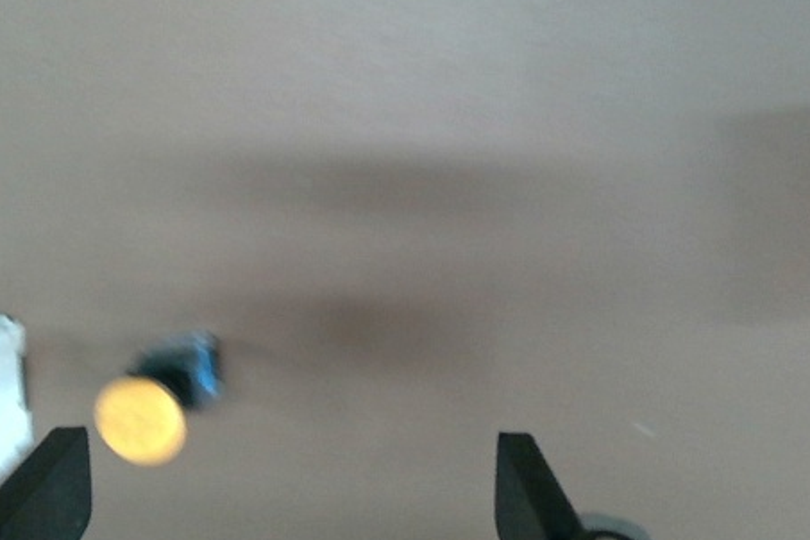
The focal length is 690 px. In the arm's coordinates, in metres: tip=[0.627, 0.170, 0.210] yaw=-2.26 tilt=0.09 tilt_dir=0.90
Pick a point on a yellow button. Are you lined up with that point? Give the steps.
Yellow button: pixel (140, 422)
Spot straight below the gripper: (358, 262)
Error right in the picture: about -0.094 m
Error up in the picture: about -0.056 m
Picture right, in the arm's axes = (cos(yaw), sin(yaw)) = (cos(-2.26), sin(-2.26)) = (-0.636, -0.772)
Picture up, in the arm's axes = (-sin(yaw), cos(yaw)) = (0.772, -0.636)
Move = error right * picture right + error up * picture up = -0.094 * (-0.636, -0.772) + (-0.056) * (0.772, -0.636) = (0.017, 0.108) m
Goal = tip + move = (0.627, 0.170) + (0.017, 0.108) = (0.644, 0.278) m
Length of the move = sqrt(0.017^2 + 0.108^2) = 0.109 m
Lined up (within 0.02 m)? 0.109 >= 0.02, so no
